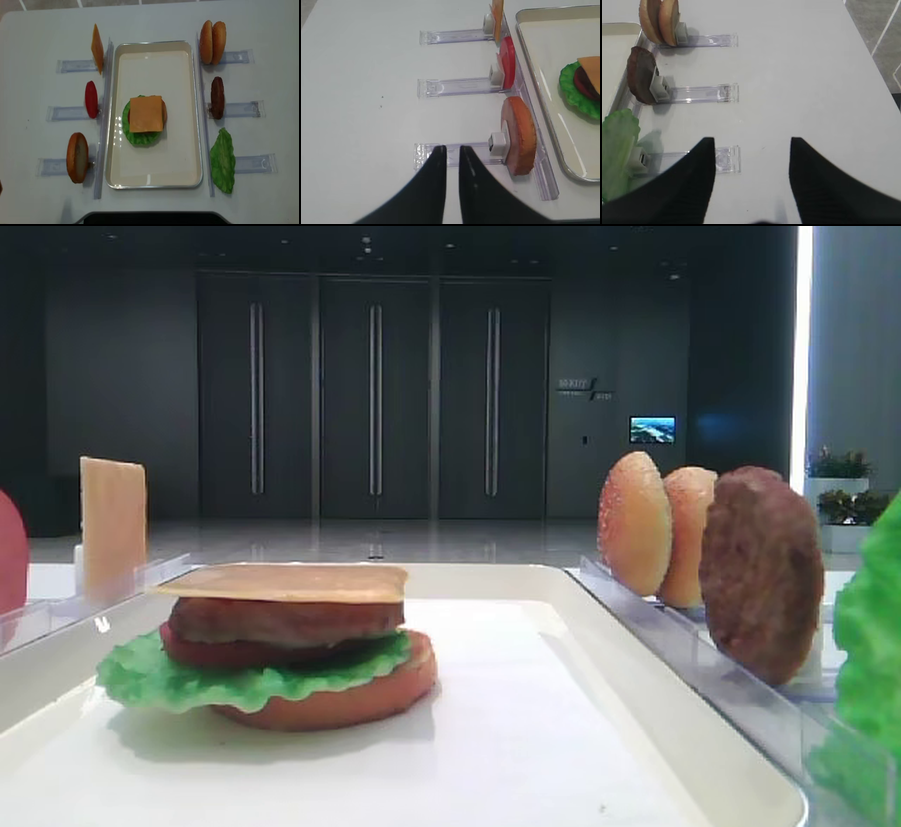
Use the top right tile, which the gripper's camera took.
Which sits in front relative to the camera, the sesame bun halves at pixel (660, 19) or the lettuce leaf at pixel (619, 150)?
the lettuce leaf
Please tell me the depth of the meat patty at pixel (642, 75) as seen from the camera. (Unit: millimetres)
roughly 342 mm
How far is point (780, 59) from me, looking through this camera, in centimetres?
roughly 46.3 cm
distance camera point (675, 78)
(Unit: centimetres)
roughly 43.4 cm
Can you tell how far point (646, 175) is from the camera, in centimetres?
roughly 32.7 cm
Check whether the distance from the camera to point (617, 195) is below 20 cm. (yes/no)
no
